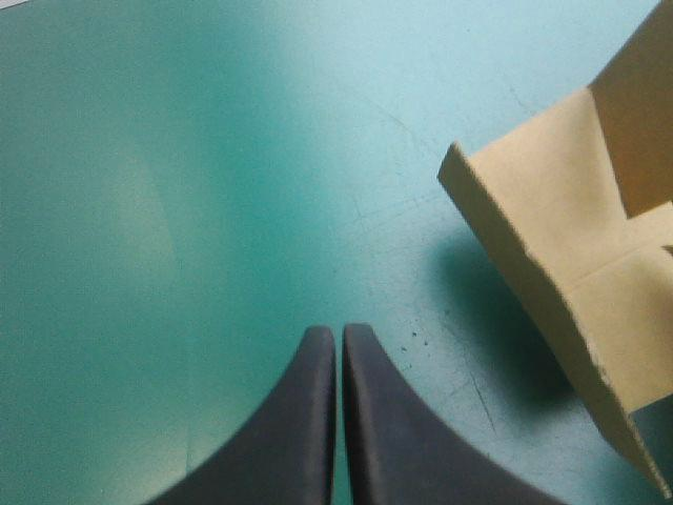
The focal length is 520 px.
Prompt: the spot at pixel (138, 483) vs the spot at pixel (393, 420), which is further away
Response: the spot at pixel (138, 483)

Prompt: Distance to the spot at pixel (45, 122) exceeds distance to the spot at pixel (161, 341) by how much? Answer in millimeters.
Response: roughly 88 mm

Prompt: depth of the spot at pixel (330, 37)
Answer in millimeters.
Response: roughly 494 mm

